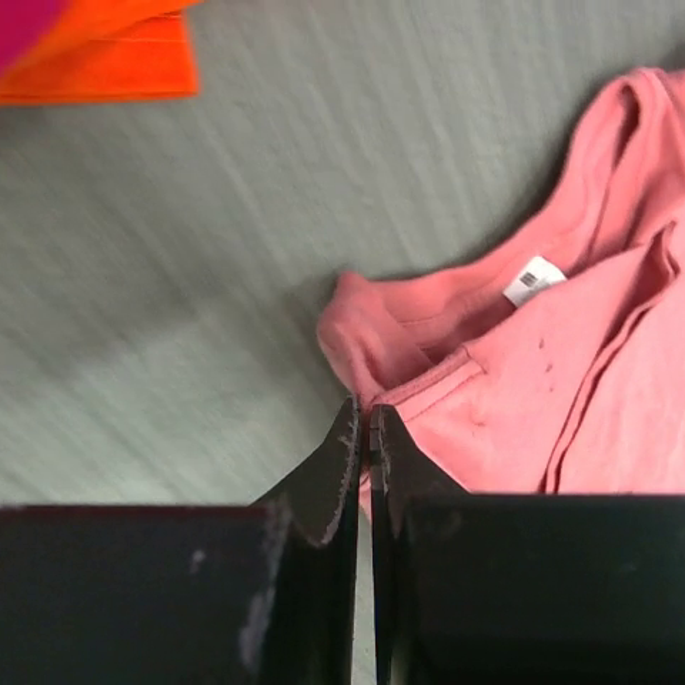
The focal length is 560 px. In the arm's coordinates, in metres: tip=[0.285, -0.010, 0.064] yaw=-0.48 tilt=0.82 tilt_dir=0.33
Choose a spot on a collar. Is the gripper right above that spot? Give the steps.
Collar: at (437, 383)
Spot straight below the gripper: (278, 360)
Error right in the picture ≈ 0.052 m
Error up in the picture ≈ -0.013 m
Picture right, in the arm's axes = (cos(yaw), sin(yaw)) = (cos(-0.48), sin(-0.48)) = (0.887, -0.462)
Picture up, in the arm's axes = (-sin(yaw), cos(yaw)) = (0.462, 0.887)
Move = error right × picture right + error up × picture up = 0.052 × (0.887, -0.462) + (-0.013) × (0.462, 0.887) = (0.040, -0.036) m
Goal = tip + move = (0.285, -0.010) + (0.040, -0.036) = (0.325, -0.046) m
Length of the move = √(0.040² + (-0.036)²) = 0.054 m
Lined up (within 0.02 m)? 0.054 ≥ 0.02, so no
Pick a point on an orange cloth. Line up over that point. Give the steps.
Orange cloth: at (96, 64)
Spot straight below the gripper: (278, 360)
Error right in the picture ≈ -0.047 m
Error up in the picture ≈ 0.086 m
Picture right, in the arm's axes = (cos(yaw), sin(yaw)) = (cos(-0.48), sin(-0.48)) = (0.887, -0.462)
Picture up, in the arm's axes = (-sin(yaw), cos(yaw)) = (0.462, 0.887)
Move = error right × picture right + error up × picture up = -0.047 × (0.887, -0.462) + 0.086 × (0.462, 0.887) = (-0.002, 0.098) m
Goal = tip + move = (0.285, -0.010) + (-0.002, 0.098) = (0.283, 0.088) m
Length of the move = √((-0.002)² + 0.098²) = 0.098 m
Lined up to begin with (within 0.02 m)? 0.098 ≥ 0.02, so no
